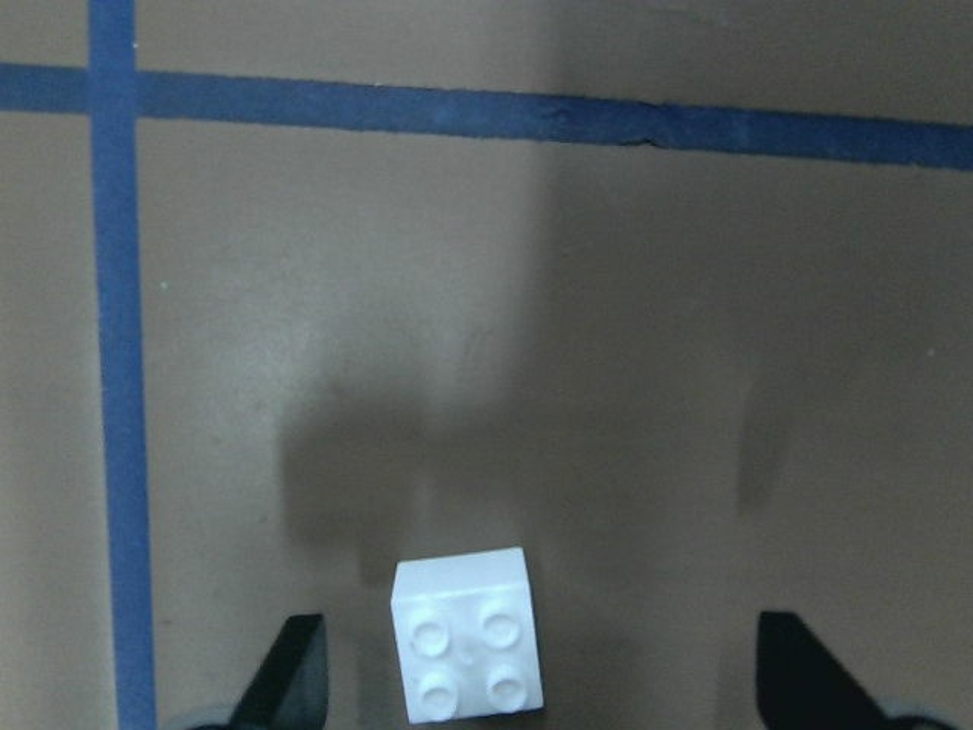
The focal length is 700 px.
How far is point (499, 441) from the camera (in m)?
0.176
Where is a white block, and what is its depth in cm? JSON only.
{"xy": [461, 607], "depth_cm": 16.8}
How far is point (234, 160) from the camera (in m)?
0.162
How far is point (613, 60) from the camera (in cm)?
16.1
